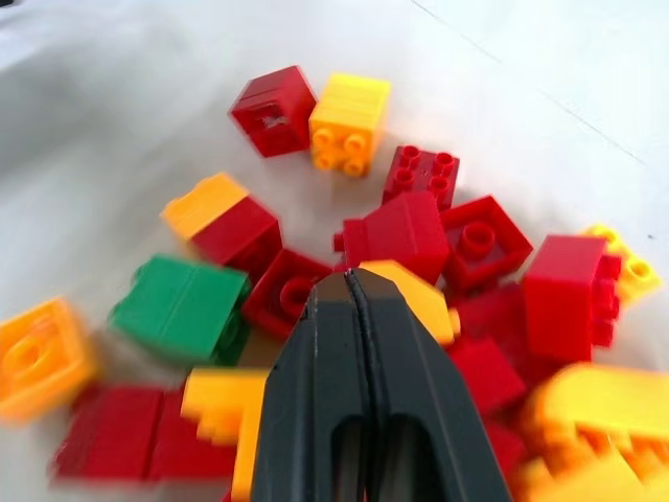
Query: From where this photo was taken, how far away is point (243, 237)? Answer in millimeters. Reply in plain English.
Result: About 146 mm from the camera.
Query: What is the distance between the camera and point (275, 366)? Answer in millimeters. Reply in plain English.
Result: Somewhere near 68 mm.
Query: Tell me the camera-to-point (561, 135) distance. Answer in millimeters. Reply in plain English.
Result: It's 218 mm away.
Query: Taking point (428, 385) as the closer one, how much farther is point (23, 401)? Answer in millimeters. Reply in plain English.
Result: Estimated 55 mm.
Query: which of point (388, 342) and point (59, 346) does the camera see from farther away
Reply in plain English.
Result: Point (59, 346) is deeper.
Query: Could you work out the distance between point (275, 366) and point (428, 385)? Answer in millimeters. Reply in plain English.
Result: Approximately 25 mm.
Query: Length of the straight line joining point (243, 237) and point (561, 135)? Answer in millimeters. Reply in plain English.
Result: It's about 180 mm.
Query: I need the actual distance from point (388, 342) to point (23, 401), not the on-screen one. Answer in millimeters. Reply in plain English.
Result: My estimate is 112 mm.
